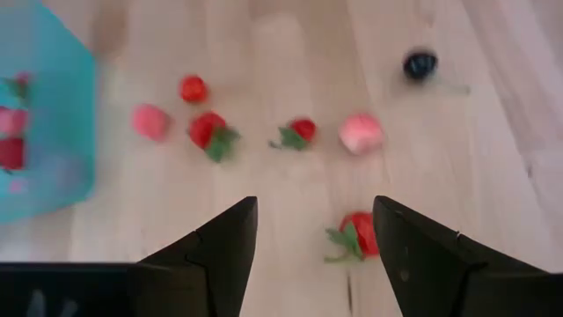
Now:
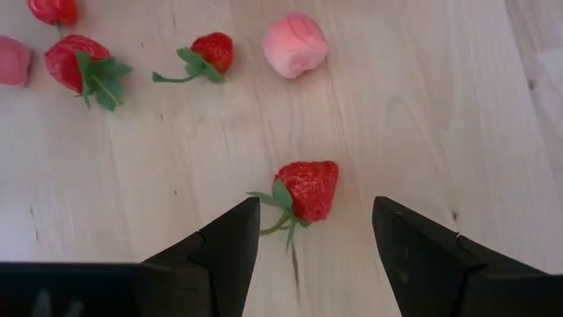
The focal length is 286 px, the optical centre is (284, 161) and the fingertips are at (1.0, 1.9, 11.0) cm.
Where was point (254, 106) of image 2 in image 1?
[325, 170]
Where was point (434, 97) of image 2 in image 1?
[457, 174]
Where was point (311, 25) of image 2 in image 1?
[374, 121]
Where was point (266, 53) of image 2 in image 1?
[341, 136]
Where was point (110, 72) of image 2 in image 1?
[227, 137]
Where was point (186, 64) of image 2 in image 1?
[283, 137]
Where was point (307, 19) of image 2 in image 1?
[371, 118]
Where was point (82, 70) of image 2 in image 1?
[212, 134]
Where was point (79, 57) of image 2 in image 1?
[213, 126]
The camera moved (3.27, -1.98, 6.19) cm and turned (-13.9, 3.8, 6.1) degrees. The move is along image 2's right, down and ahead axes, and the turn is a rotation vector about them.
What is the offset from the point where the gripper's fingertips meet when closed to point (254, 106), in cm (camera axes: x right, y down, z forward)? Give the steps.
In image 1: (325, 170)
Lens distortion: small
Corrected for the turn = (325, 170) rotated by (13.9, -3.8, -6.1) degrees = (303, 96)
Shift in x = 303 − 254 = 49 px
Pixels from centre = 303 − 284 = 19 px
Depth = (focal length × move right − pixels from centre × move ahead) ÷ shift = (286 × 3.27 − 19 × 6.19) ÷ 49 = (935.22 − 117.61) ÷ 49 = 817.61 ÷ 49 = 16.7 cm
Right of the camera = (x − centre x) × depth ÷ focal length = (254 − 284) × 16.7 ÷ 286 = -1.8 cm
Down from the camera = (y − centre y) × depth ÷ focal length = (106 − 161) × 16.7 ÷ 286 = -3.2 cm
Offset = (right, down, depth) − fingertips = (-1.8, -3.2, 16.7) − (1.0, 1.9, 11.0) = (-2.8, -5.1, 5.7) cm
Would closing now pinch that exact spot? no
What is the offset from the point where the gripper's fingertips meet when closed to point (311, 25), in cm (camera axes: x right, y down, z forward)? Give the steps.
In image 1: (374, 121)
Lens distortion: small
Corrected for the turn = (374, 121) rotated by (13.9, -3.8, -6.1) degrees = (350, 39)
Shift in x = 350 − 311 = 39 px
Pixels from centre = 350 − 284 = 66 px
Depth = (focal length × move right − pixels from centre × move ahead) ÷ shift = (286 × 3.27 − 66 × 6.19) ÷ 39 = (935.22 − 408.54) ÷ 39 = 526.68 ÷ 39 = 13.5 cm
Right of the camera = (x − centre x) × depth ÷ focal length = (311 − 284) × 13.5 ÷ 286 = 1.3 cm
Down from the camera = (y − centre y) × depth ÷ focal length = (25 − 161) × 13.5 ÷ 286 = -6.4 cm
Offset = (right, down, depth) − fingertips = (1.3, -6.4, 13.5) − (1.0, 1.9, 11.0) = (0.3, -8.3, 2.5) cm
Would closing now pinch that exact spot? no
